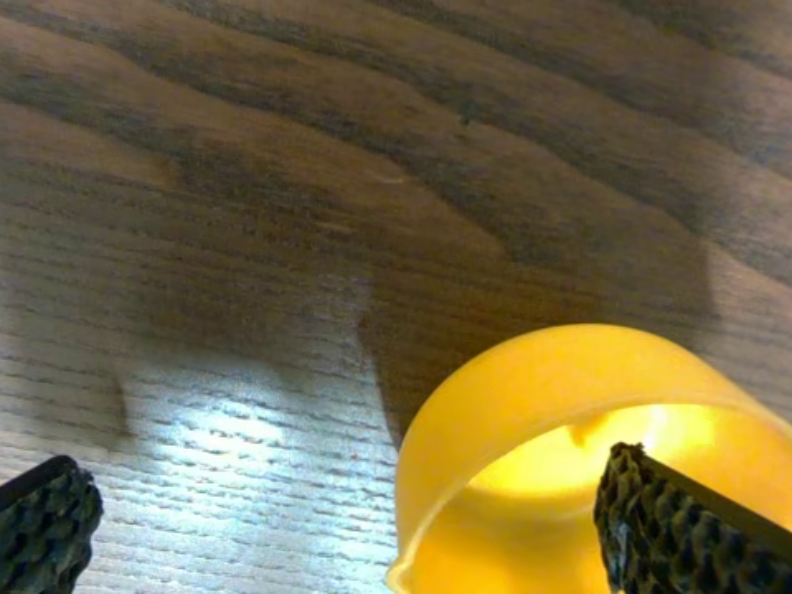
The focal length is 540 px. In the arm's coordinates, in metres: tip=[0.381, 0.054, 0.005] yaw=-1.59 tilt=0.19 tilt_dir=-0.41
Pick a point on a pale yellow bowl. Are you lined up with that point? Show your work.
Pale yellow bowl: pixel (578, 388)
Where the gripper would land: (339, 441)
Gap right in the image: about 0.029 m
Gap up in the image: about 0.028 m
Image right, in the arm's axes = (cos(yaw), sin(yaw)) = (cos(-1.59), sin(-1.59)) = (-0.019, -1.000)
Image up, in the arm's axes = (-sin(yaw), cos(yaw)) = (1.000, -0.019)
Move = gap right * image right + gap up * image up = 0.029 * (-0.019, -1.000) + 0.028 * (1.000, -0.019) = (0.027, -0.030) m
Target = tip + move = (0.381, 0.054) + (0.027, -0.030) = (0.408, 0.024) m
Distance to move = sqrt(0.027^2 + (-0.030)^2) = 0.040 m
Lined up (within 0.02 m)? 0.040 >= 0.02, so no
